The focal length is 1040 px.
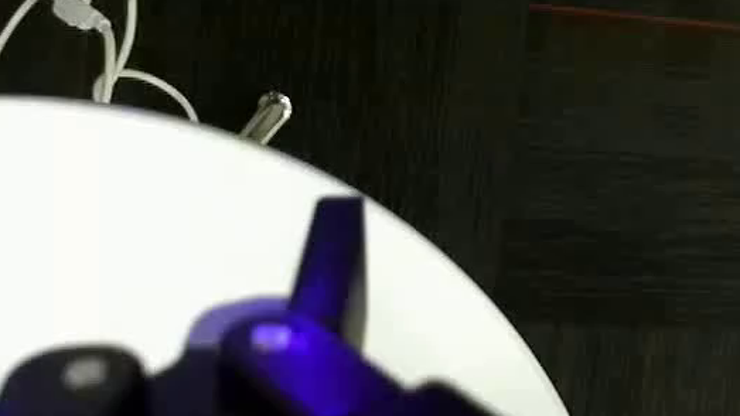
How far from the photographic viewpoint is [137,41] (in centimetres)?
123.6

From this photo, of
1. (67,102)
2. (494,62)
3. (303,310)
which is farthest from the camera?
(494,62)

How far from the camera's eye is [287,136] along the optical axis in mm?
1284

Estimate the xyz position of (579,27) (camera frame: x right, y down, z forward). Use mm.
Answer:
(268, -231, 1300)

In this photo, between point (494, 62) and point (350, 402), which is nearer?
point (350, 402)

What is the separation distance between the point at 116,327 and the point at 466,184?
883 millimetres

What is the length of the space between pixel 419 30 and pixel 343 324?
3.844 feet

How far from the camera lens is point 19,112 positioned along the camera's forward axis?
45.9 centimetres

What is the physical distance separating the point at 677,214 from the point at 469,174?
298 millimetres

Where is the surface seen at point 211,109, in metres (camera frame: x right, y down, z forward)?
(-0.190, -0.120, 1.266)

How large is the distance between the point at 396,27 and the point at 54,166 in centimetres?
84.7

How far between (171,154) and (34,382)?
1.214 feet

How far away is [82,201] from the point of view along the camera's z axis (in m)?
0.472

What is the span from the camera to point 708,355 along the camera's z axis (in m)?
1.450

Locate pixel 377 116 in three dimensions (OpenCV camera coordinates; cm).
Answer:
(1.0, -11.5, 129.6)

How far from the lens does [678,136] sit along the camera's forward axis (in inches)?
53.49

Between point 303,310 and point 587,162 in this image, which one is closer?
point 303,310

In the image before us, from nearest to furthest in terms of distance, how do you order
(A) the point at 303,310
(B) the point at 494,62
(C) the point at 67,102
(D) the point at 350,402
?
(D) the point at 350,402
(A) the point at 303,310
(C) the point at 67,102
(B) the point at 494,62

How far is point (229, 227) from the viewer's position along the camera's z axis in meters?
0.486

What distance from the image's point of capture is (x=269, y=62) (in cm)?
126.2

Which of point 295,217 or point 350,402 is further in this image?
point 295,217

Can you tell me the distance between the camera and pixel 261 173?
0.482 meters

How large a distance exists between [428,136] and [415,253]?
2.676 ft
